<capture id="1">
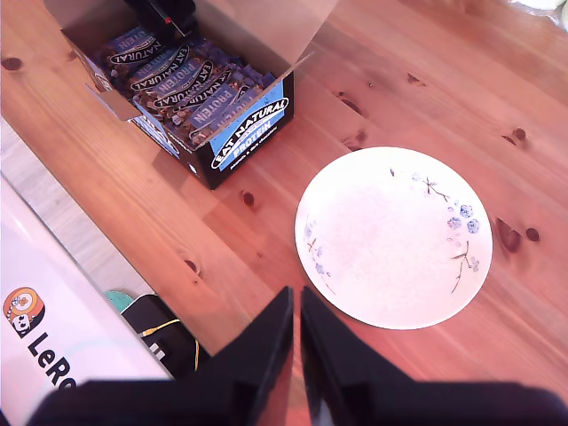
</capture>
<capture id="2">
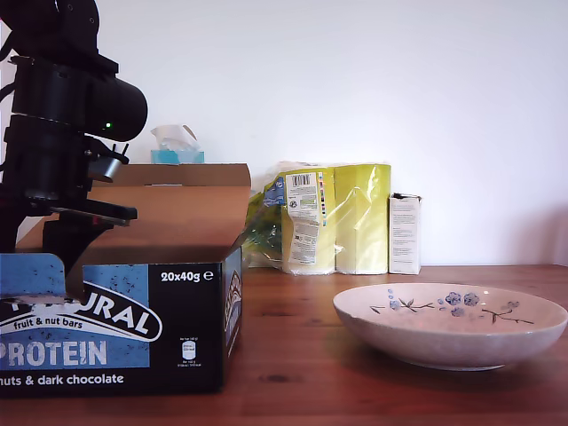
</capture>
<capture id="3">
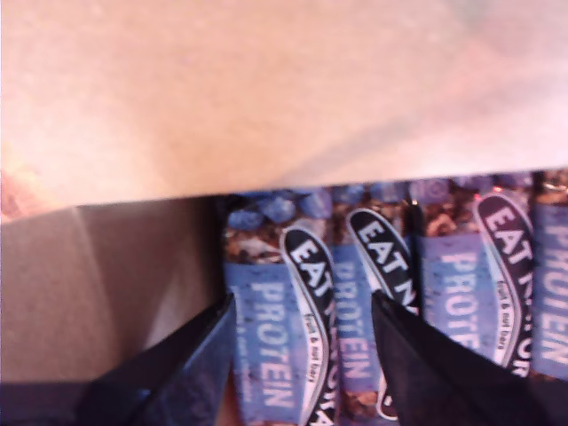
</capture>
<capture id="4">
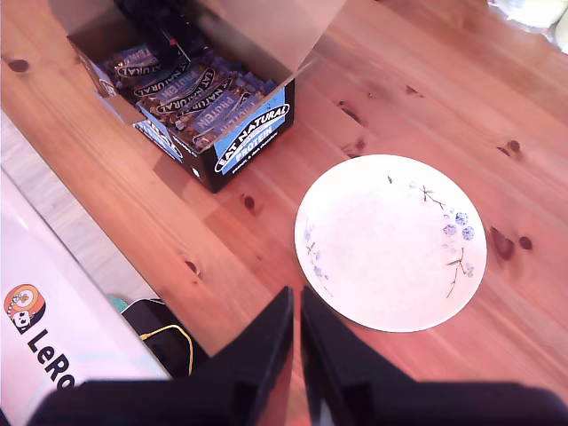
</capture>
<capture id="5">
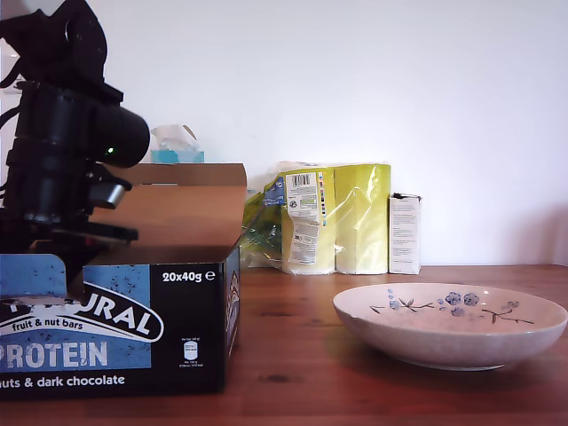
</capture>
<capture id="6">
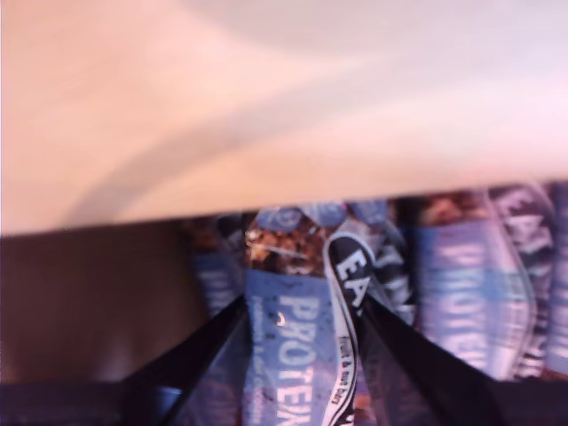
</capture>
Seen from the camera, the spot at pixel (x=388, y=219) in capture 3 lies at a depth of 154 millimeters.
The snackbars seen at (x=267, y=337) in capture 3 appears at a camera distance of 153 millimeters.
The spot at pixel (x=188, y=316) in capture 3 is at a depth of 135 millimeters.
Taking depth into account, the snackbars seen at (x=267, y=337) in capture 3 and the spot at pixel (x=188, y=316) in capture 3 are 34 millimeters apart.
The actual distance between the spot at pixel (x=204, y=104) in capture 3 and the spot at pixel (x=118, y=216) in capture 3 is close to 44 millimeters.
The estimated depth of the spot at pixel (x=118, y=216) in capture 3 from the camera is 103 millimeters.
